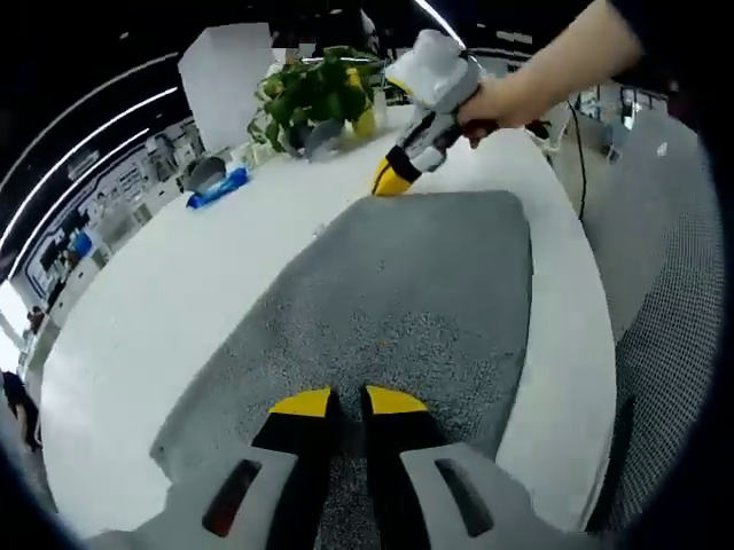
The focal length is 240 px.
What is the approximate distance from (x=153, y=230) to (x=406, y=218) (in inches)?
29.89

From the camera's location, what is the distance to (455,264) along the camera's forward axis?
154 mm

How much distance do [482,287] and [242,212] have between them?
1.261ft

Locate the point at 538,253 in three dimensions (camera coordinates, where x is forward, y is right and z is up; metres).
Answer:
(0.173, 0.161, 0.022)

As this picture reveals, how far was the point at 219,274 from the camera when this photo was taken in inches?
9.83

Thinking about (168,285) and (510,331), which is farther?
(168,285)

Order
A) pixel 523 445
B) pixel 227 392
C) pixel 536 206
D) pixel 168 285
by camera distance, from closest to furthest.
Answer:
1. pixel 523 445
2. pixel 227 392
3. pixel 536 206
4. pixel 168 285

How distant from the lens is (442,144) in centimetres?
20.5

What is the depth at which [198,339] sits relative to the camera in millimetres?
182

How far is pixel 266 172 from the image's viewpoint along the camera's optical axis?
0.548 meters

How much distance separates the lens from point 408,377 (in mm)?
112

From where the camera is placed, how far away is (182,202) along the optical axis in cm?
65.2

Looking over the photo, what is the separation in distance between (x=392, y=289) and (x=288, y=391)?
0.088 meters

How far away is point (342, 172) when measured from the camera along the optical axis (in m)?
0.403

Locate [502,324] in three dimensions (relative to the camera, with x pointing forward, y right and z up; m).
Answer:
(0.116, 0.080, -0.026)

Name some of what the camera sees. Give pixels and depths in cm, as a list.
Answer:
- white table (173, 311): 22.2 cm
- potted green plant (317, 97): 45.9 cm
- grey towel (400, 297): 14.7 cm

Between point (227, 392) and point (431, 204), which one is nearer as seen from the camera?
point (227, 392)

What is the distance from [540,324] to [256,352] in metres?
0.189
